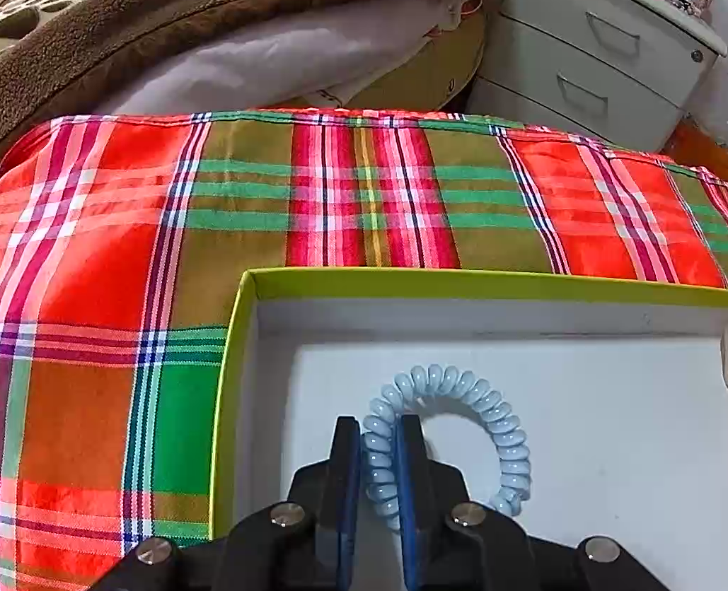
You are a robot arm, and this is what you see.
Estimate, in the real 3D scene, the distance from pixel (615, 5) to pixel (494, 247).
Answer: 681mm
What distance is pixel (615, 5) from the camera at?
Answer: 514mm
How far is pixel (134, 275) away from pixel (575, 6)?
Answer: 772mm
